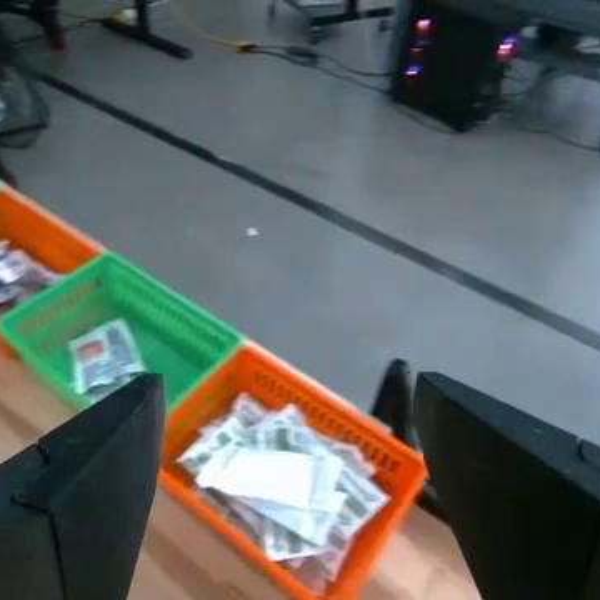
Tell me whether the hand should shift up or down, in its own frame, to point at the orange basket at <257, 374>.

down

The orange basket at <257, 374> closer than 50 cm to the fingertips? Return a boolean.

true

